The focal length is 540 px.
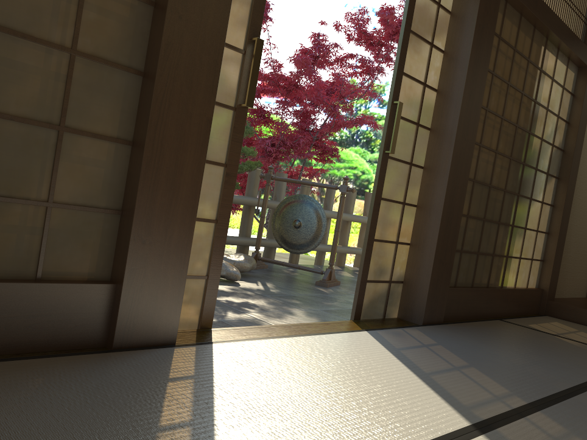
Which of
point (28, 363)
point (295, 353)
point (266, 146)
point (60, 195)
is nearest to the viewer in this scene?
point (28, 363)

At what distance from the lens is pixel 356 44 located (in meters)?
7.78

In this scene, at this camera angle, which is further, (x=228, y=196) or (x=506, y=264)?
(x=506, y=264)

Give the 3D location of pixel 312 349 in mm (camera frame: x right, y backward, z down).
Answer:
(83, -2322, 558)

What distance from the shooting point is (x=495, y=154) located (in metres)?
3.90

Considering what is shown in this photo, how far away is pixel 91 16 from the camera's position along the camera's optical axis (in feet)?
5.84

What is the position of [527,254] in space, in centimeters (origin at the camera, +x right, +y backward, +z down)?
(199, -457, 30)

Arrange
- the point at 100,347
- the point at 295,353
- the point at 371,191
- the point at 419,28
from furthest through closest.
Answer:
the point at 371,191, the point at 419,28, the point at 295,353, the point at 100,347

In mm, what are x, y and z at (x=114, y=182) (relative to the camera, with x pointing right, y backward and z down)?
(-632, -1915, -131)

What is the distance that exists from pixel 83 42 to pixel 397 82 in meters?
1.89

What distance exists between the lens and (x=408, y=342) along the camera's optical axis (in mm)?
2774

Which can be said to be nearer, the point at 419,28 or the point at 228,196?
the point at 228,196

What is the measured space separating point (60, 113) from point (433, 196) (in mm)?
2307

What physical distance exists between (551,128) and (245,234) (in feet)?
10.4

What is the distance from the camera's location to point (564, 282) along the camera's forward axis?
526cm

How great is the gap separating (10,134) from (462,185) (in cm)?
264

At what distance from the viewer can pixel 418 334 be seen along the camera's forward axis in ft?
9.89

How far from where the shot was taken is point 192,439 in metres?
1.32

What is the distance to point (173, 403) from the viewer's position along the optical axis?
1.51m

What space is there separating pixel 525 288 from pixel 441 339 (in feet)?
6.39

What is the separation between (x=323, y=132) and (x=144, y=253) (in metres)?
5.49

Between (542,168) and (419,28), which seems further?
(542,168)

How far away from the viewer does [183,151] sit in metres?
1.98
